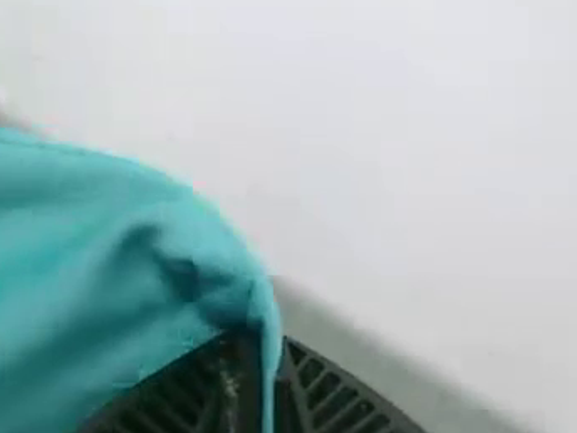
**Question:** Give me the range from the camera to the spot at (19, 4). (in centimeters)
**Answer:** Somewhere near 51.4 centimeters.

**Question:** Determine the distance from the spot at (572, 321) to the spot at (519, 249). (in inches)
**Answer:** 3.7 inches or so.

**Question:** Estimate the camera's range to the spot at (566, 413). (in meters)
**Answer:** Estimated at 0.702 meters.

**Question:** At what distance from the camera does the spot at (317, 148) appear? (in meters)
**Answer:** About 0.558 meters from the camera.

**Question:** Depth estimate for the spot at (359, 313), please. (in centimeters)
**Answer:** I'd say 64.6 centimeters.

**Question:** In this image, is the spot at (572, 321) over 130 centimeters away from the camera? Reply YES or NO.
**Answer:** NO.

